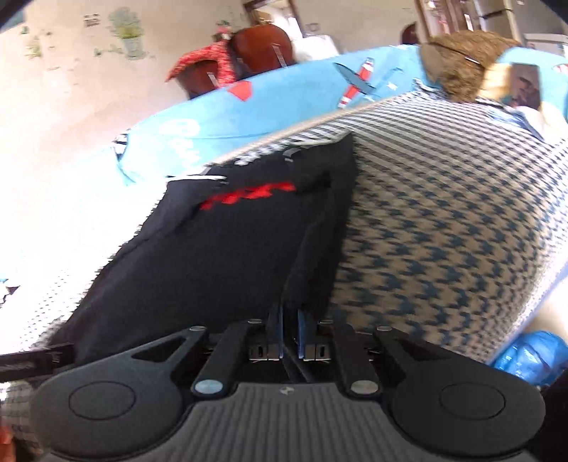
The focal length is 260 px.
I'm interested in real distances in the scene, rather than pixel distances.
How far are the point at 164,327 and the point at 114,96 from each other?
59.09 inches

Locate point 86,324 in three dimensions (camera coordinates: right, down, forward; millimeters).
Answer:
(-246, 96, 247)

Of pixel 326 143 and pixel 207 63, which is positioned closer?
pixel 326 143

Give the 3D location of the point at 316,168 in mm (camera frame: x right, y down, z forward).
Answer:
(42, -109, 356)

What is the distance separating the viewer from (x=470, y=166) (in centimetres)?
26.3

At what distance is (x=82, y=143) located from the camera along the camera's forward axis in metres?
0.94

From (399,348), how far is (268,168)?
396mm

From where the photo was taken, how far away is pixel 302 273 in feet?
0.55

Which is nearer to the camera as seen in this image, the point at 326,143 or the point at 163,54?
the point at 326,143

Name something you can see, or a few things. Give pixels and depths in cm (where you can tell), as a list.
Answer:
- brown plush toy (462,64): 40.3 cm
- blue plastic bag (529,355)

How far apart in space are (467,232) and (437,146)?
0.20 m

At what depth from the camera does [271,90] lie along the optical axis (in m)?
0.57

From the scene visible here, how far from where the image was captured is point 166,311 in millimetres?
230

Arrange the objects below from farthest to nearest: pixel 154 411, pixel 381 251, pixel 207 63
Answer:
pixel 207 63, pixel 381 251, pixel 154 411

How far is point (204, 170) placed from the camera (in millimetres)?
494

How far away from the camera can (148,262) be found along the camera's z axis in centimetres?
31.6

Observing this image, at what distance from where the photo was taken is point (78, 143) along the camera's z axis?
36.19 inches

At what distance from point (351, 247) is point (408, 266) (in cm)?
5.2
